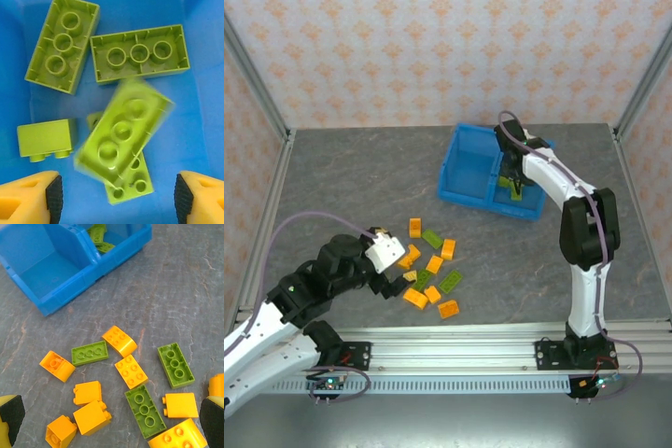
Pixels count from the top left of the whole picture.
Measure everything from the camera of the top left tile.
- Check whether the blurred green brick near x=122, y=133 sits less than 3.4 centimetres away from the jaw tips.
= no
